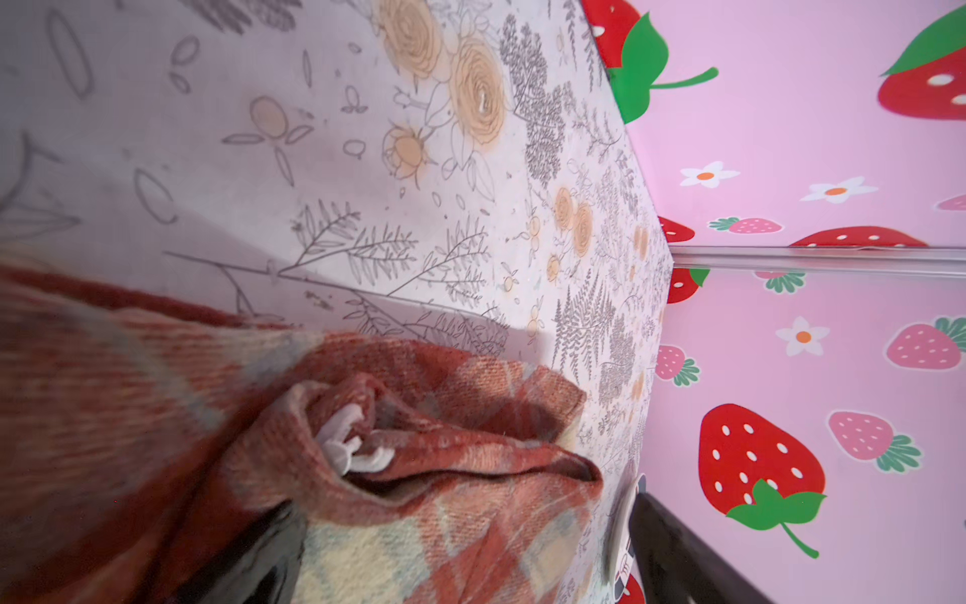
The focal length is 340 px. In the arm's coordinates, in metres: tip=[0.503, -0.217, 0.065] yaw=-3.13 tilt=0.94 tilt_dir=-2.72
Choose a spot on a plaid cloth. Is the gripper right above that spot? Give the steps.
Plaid cloth: pixel (166, 407)
Spot straight below the gripper: (409, 480)
Gap right in the image ≈ -0.053 m
Gap up in the image ≈ 0.037 m
Image right, in the arm's axes = (cos(yaw), sin(yaw)) = (cos(-3.13), sin(-3.13)) = (-1.000, -0.012)
Image up, in the arm's axes = (-sin(yaw), cos(yaw)) = (0.012, -1.000)
Move = gap right * image right + gap up * image up = -0.053 * (-1.000, -0.012) + 0.037 * (0.012, -1.000) = (0.053, -0.036) m
Goal = tip + move = (0.503, -0.217) + (0.053, -0.036) = (0.556, -0.253) m
Distance to move = sqrt(0.053^2 + (-0.036)^2) = 0.064 m
Lined up (within 0.02 m)? 0.064 >= 0.02, so no
